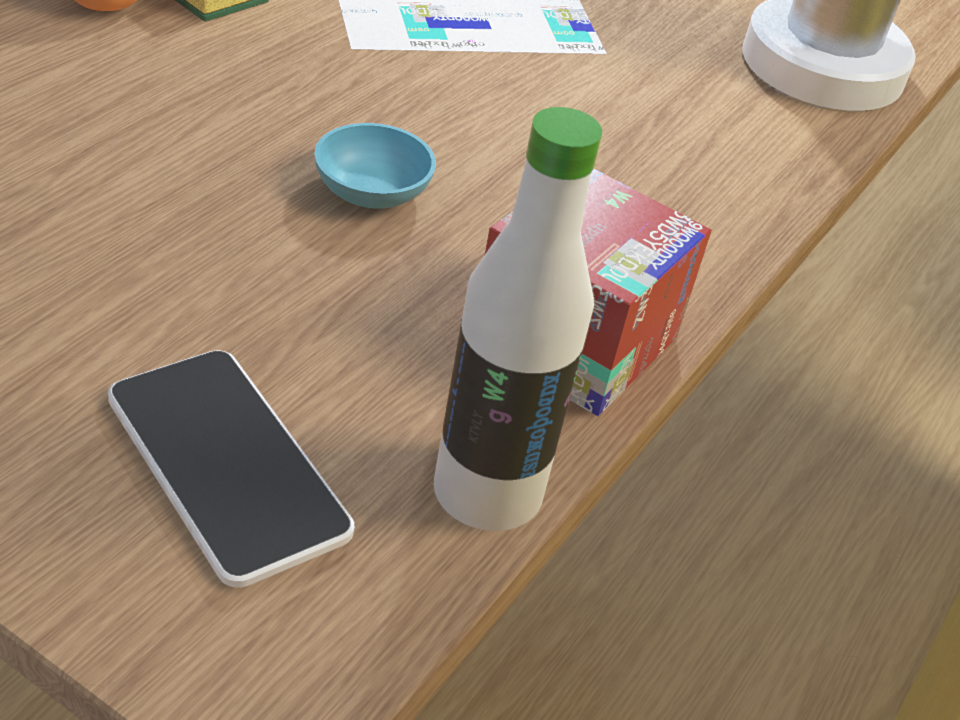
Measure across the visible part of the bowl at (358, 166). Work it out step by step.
Physical span ~ 8.1 cm
Endpoints: (316, 166), (435, 166)
Span in pixels = 435 - 316 = 119 px
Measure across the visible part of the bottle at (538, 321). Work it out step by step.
Physical span ~ 5.8 cm
Endpoints: (465, 303), (586, 333)
Span in pixels = sqrt((586 - 465)**2 + (333 - 303)**2) = 125 px
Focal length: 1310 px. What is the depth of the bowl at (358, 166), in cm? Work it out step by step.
Depth = focal length * physical span / span in pixels = 1310 * 8.1 / 119 = 89.2 cm
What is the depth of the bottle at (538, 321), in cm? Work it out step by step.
Depth = focal length * physical span / span in pixels = 1310 * 5.8 / 125 = 60.8 cm
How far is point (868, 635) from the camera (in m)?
1.68
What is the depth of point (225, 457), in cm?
68.8
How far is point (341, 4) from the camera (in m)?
1.07
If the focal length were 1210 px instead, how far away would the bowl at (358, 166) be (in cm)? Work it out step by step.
Depth = focal length * physical span / span in pixels = 1210 * 8.1 / 119 = 82.4 cm
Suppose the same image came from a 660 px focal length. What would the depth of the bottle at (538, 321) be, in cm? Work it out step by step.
Depth = focal length * physical span / span in pixels = 660 * 5.8 / 125 = 30.6 cm
